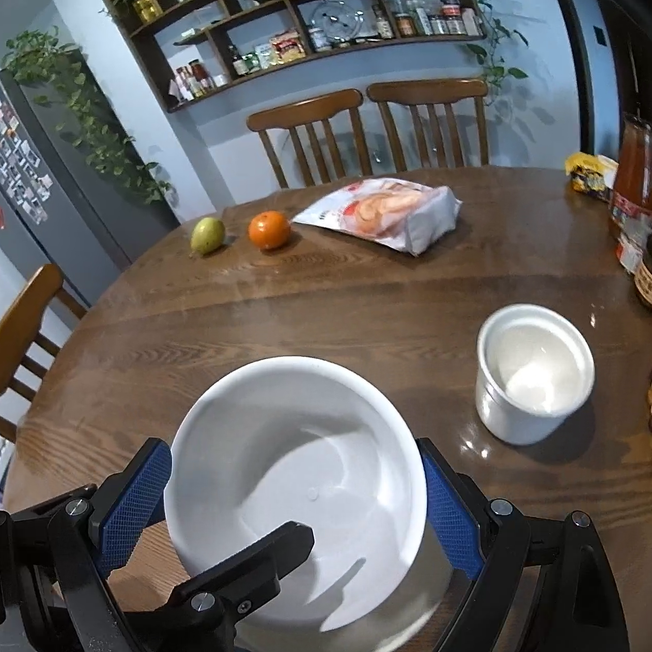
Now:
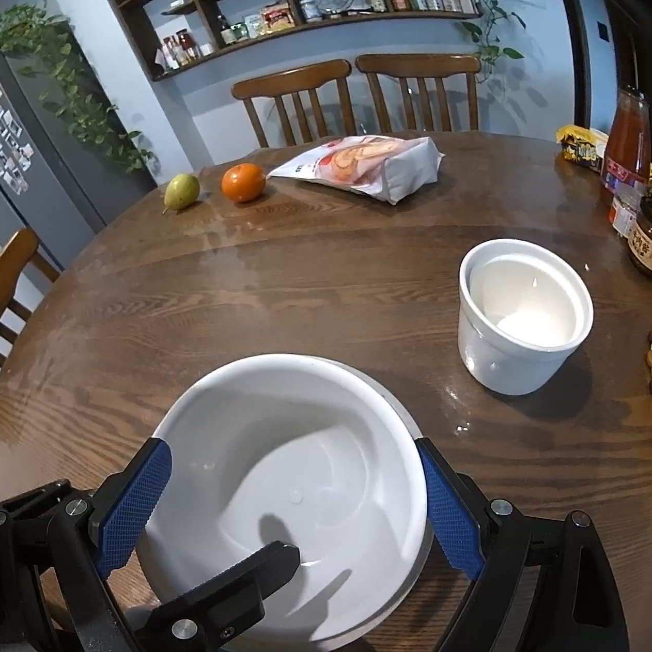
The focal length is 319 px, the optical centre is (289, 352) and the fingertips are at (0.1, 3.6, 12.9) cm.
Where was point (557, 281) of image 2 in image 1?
[564, 342]
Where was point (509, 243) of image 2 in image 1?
[522, 309]
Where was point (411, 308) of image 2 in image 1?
[434, 365]
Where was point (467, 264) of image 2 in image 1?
[486, 336]
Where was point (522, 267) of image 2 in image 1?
[533, 330]
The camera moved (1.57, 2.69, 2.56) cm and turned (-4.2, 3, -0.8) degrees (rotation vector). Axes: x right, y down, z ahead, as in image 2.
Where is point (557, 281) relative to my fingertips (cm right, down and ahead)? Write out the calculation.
Same point in image 1: (564, 342)
Lens distortion: too large to triangulate
Estimated depth ≈ 13.8 cm
Right of the camera ≈ 16.1 cm
Down from the camera ≈ -4.3 cm
From the fingertips = (right, down, depth) - fingertips = (16.1, -4.3, 13.8) - (0.1, 3.6, 12.9) = (16.0, -7.9, 0.9) cm
Between the fingers? no
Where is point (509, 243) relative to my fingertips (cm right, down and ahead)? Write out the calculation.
Same point in image 1: (522, 309)
Lens distortion: too large to triangulate
Estimated depth ≈ 15.3 cm
Right of the camera ≈ 13.5 cm
Down from the camera ≈ -6.7 cm
From the fingertips = (right, down, depth) - fingertips = (13.5, -6.7, 15.3) - (0.1, 3.6, 12.9) = (13.4, -10.3, 2.4) cm
Between the fingers? no
